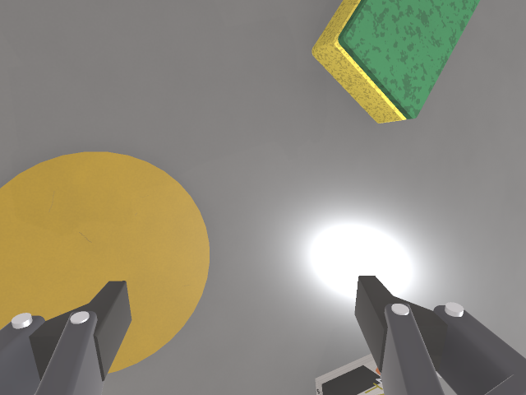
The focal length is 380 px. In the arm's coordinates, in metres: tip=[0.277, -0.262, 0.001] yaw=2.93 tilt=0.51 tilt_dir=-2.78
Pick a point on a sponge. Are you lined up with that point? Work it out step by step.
Sponge: pixel (391, 51)
Where the gripper would land: (191, 259)
Error right in the image ≈ 0.100 m
Error up in the image ≈ 0.102 m
Image right, in the arm's axes = (cos(yaw), sin(yaw)) = (cos(2.93), sin(2.93)) = (-0.978, 0.210)
Image up, in the arm's axes = (-sin(yaw), cos(yaw)) = (-0.210, -0.978)
Move = error right · image right + error up · image up = 0.100 · (-0.978, 0.210) + 0.102 · (-0.210, -0.978) = (-0.119, -0.079) m
New position = tip + move = (0.277, -0.262) + (-0.119, -0.079) = (0.158, -0.341) m
Length of the move = √((-0.119)² + (-0.079)²) = 0.143 m
Lined up (within 0.02 m)? 0.143 ≥ 0.02, so no
